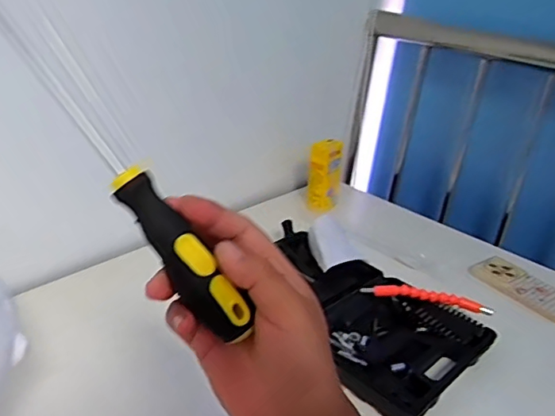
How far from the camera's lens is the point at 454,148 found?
1212 mm

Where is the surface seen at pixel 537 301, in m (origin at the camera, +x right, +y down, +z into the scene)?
(0.401, 0.144, 0.820)

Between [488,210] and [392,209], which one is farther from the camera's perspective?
[488,210]

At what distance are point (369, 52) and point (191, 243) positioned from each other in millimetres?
984

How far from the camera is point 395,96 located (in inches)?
49.23

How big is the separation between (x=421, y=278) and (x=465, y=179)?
0.475 meters

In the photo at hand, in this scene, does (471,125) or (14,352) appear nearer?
(14,352)

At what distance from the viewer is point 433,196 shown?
50.85 inches

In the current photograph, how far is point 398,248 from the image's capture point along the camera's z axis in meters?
0.938

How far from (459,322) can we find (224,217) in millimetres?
513

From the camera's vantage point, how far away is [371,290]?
743mm

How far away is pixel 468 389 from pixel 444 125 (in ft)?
1.914

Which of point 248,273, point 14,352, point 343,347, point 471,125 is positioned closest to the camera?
point 248,273

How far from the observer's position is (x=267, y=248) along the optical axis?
296 millimetres

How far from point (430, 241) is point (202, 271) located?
0.745 m

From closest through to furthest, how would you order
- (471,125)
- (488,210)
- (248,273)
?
(248,273) < (471,125) < (488,210)

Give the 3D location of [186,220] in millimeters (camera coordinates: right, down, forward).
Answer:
(-48, 6, 279)

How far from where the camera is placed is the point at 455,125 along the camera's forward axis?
118.5 centimetres

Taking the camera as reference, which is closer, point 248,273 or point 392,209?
point 248,273

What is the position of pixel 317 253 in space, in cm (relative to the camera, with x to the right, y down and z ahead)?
(6.4, 7.3, 84.5)

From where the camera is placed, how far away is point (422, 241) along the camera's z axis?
3.100ft

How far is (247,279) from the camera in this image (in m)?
0.265

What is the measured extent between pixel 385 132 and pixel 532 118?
1.076 feet
